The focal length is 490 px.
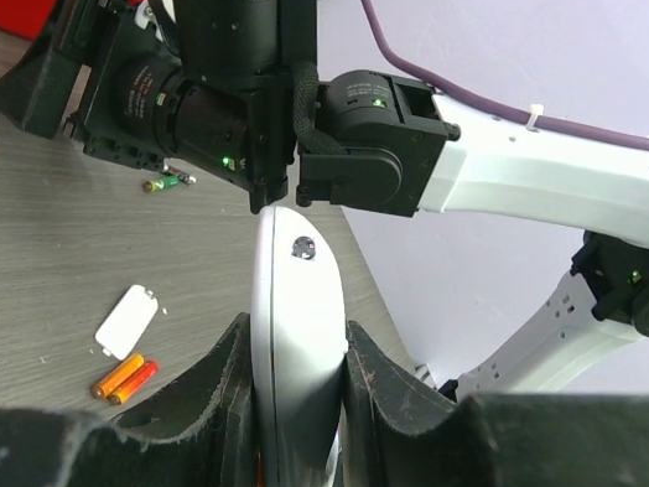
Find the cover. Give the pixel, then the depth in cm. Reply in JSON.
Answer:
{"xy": [128, 320], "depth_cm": 34.8}

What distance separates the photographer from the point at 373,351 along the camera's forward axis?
0.359 ft

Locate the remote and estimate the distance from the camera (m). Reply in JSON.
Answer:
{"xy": [297, 325], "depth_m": 0.096}

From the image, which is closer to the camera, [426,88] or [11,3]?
[426,88]

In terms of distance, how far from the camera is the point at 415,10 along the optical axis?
2.830 feet

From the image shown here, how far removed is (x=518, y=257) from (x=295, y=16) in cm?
66.5

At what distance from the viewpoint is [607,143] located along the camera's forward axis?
0.300m

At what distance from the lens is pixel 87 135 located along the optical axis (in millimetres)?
297

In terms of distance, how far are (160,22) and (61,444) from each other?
12.08 inches

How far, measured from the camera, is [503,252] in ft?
2.643

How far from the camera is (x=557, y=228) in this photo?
0.770 meters

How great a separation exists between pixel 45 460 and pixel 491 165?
276mm

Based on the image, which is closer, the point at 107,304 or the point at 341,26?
the point at 107,304

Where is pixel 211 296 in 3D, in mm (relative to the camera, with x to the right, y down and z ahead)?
(-105, 50, 448)

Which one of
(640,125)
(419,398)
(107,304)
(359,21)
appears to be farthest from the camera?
(359,21)

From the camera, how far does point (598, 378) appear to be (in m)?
0.756

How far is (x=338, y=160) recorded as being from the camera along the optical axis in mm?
250

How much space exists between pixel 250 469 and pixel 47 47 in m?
0.295

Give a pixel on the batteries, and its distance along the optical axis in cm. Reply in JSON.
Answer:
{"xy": [124, 378], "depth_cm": 31.7}

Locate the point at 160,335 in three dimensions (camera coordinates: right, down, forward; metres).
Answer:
(-0.128, 0.072, 0.373)
